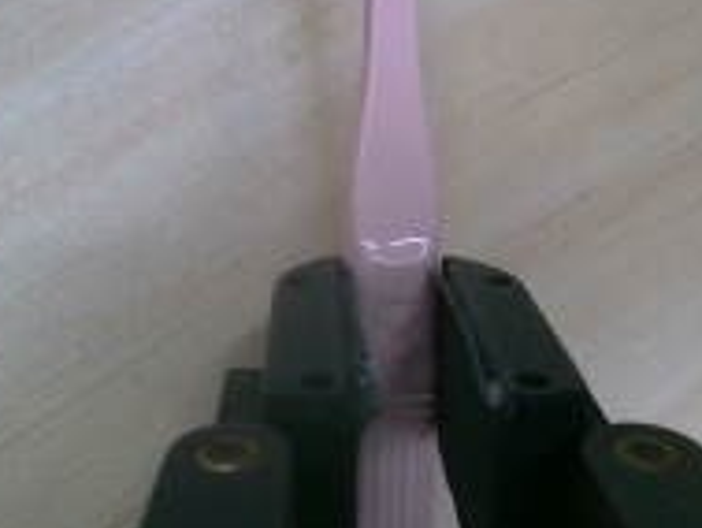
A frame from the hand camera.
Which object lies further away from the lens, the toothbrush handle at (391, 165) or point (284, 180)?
Point (284, 180) is deeper.
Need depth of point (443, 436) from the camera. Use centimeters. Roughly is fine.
Roughly 9 centimeters from the viewpoint.
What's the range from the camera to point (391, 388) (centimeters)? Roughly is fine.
Approximately 10 centimeters.
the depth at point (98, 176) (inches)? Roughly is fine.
About 5 inches.
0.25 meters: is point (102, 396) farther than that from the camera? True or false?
False
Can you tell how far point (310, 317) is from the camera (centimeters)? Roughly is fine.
About 9 centimeters.
